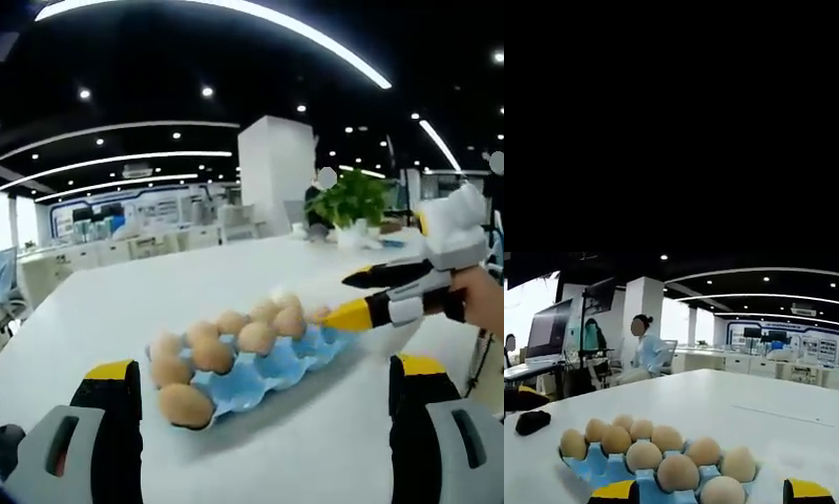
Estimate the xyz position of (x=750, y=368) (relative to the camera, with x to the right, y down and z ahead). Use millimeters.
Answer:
(1149, -151, 2593)

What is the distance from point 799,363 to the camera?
2363 mm

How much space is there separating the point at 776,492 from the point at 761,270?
4.424 m

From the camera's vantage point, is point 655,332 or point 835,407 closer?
point 835,407

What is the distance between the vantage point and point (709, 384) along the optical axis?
0.793 m

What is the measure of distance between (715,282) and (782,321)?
8.577 ft

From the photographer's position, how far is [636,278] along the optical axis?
4.505 metres

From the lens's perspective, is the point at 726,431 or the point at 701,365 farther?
the point at 701,365

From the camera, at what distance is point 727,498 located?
0.128 meters

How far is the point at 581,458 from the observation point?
8.42 inches

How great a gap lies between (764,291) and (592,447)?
5.850 metres

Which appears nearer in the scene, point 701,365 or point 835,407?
point 835,407

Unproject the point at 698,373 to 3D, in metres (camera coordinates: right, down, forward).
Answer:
(0.157, -0.029, 1.090)

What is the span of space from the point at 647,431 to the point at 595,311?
1805 millimetres

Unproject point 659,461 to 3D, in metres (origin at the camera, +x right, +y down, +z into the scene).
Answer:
(-0.016, 0.088, 0.185)

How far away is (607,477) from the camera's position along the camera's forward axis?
0.182 m

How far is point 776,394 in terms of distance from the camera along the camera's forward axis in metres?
0.634

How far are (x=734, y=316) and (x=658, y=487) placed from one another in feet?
20.414

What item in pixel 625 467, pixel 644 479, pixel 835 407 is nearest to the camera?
pixel 644 479

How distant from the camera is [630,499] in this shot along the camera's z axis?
8.2cm

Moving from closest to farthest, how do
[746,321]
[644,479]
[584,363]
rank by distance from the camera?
[644,479] < [584,363] < [746,321]

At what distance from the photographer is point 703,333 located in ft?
19.403

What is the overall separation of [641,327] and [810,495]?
2366 mm
